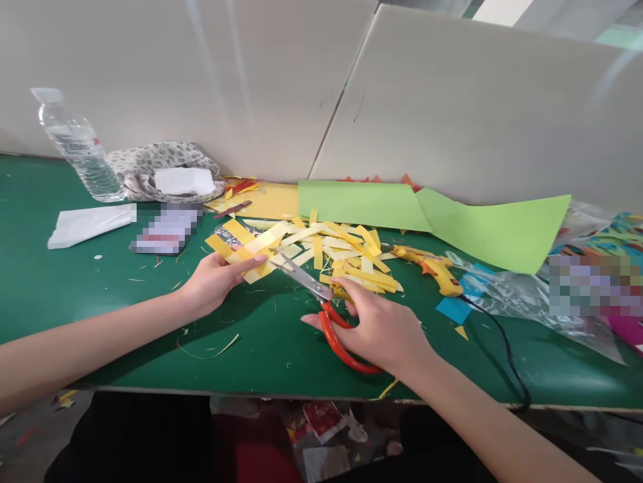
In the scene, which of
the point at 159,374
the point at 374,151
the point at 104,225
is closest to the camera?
the point at 159,374

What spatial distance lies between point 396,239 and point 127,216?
56.1 centimetres

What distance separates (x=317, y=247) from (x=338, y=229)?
93 mm

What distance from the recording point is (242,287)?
0.949 feet

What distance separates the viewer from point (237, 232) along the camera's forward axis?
0.259 metres

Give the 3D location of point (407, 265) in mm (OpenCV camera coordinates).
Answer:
(154, 58, 452)

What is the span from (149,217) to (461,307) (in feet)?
1.929

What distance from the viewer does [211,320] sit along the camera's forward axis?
239mm

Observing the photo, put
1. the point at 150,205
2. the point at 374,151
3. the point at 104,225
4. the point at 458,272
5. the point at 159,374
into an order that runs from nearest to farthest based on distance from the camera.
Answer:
the point at 159,374, the point at 104,225, the point at 150,205, the point at 458,272, the point at 374,151

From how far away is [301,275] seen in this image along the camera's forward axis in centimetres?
24.8

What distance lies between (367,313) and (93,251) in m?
0.407

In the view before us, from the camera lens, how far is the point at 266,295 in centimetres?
29.0

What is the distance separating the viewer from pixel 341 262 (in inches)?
15.37

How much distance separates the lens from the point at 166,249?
303mm

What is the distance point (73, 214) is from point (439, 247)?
0.737 m

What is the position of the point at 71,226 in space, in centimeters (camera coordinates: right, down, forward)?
(-42.8, -3.5, 26.6)

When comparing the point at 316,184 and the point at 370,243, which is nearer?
the point at 370,243

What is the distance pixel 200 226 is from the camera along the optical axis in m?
0.378

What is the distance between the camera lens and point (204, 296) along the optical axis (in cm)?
20.8

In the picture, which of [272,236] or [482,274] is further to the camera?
[482,274]

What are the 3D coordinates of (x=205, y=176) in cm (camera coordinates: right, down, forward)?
(-26.4, -20.0, 43.7)

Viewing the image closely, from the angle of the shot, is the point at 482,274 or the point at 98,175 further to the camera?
the point at 482,274

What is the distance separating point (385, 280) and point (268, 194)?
359 millimetres
